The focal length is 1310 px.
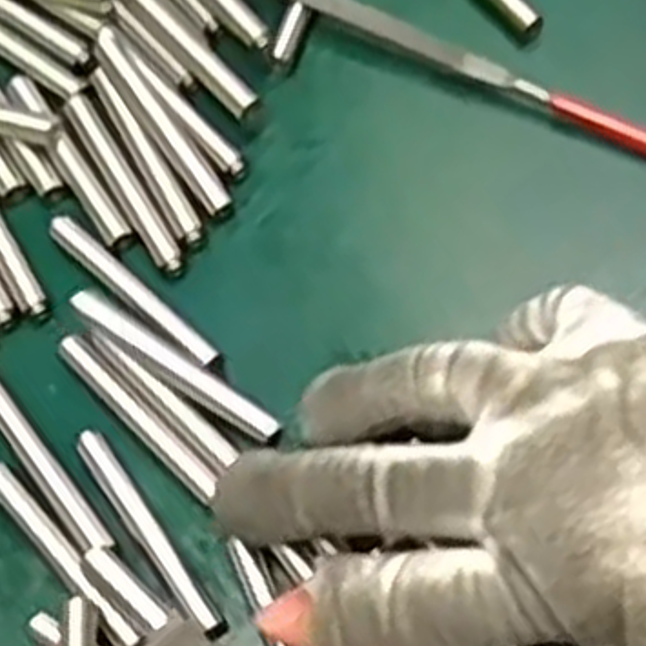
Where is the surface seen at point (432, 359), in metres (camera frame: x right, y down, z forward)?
(0.024, 0.008, 0.290)

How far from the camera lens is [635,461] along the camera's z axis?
0.26 metres

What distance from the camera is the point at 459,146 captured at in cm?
35.5

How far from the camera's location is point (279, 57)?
367 mm

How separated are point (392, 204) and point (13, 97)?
10.6 centimetres

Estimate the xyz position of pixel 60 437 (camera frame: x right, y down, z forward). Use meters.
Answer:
(-0.063, 0.028, 0.326)

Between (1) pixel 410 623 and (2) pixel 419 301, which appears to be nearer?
(1) pixel 410 623

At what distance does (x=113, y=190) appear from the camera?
1.156ft

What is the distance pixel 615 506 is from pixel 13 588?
146 millimetres

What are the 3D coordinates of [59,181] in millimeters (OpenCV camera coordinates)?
(-68, -36, 356)

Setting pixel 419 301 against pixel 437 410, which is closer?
pixel 437 410

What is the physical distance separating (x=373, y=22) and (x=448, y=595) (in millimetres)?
171

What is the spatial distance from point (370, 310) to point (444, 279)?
0.069 ft

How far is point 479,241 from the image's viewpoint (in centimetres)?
34.5

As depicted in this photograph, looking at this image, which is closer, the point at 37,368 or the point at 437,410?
the point at 437,410

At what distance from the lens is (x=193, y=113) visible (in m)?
0.36

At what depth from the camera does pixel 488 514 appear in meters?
0.27

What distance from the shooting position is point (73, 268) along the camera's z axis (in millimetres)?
345

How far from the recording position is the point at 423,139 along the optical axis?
35.8 centimetres

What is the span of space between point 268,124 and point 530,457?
0.14 metres
